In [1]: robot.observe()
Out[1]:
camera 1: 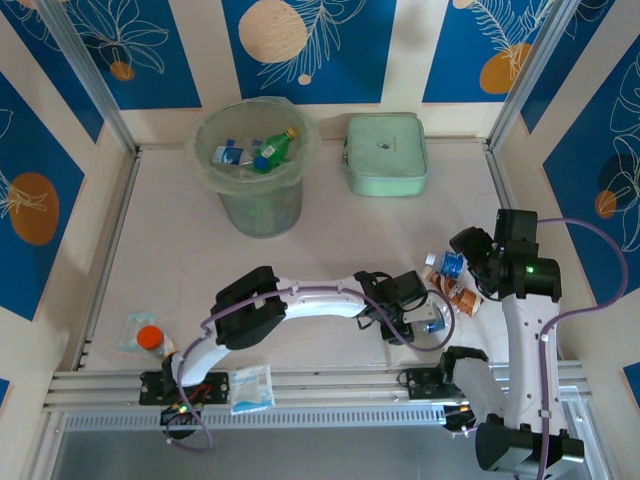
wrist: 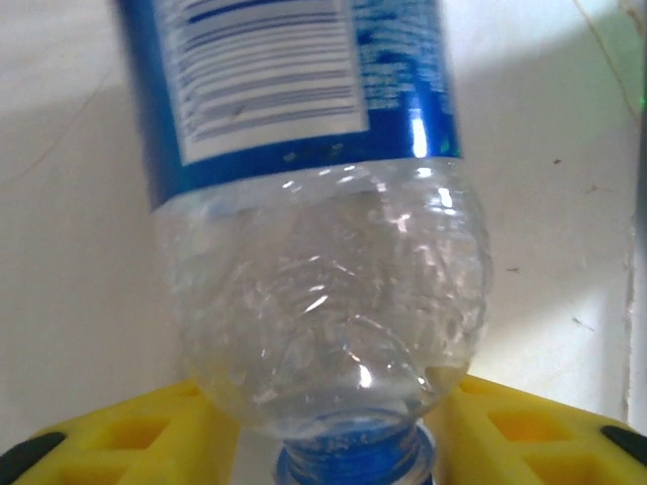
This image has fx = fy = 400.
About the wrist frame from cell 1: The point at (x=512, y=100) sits 10.8 cm from the camera.
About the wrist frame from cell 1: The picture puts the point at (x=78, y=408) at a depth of 9.8 cm.
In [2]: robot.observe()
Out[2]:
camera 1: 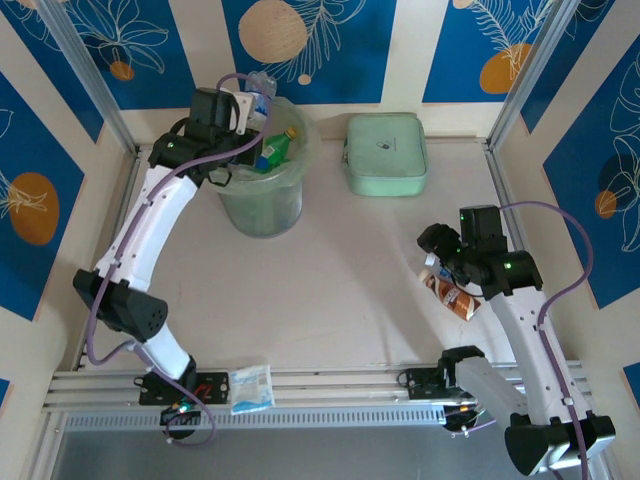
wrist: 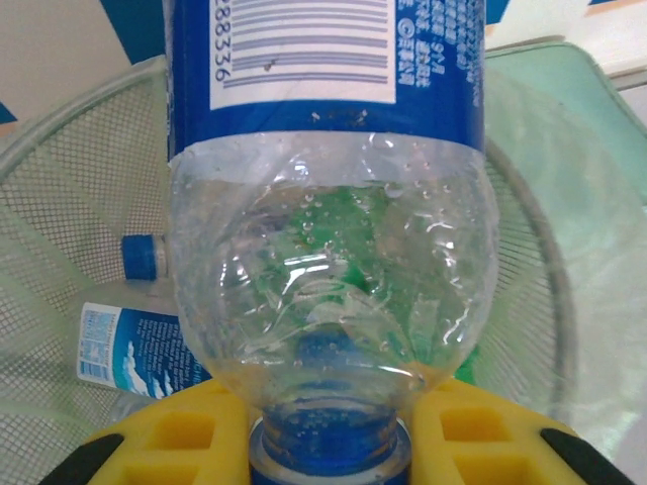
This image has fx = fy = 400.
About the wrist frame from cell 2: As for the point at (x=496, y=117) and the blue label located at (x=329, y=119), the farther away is the point at (x=496, y=117).
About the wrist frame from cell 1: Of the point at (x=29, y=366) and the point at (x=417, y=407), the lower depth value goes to the point at (x=417, y=407).
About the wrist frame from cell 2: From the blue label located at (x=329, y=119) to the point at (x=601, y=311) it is 14.0 cm.
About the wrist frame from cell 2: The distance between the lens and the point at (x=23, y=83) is 35.9 cm.
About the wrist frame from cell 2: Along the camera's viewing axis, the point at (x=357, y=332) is 6.5 cm out.
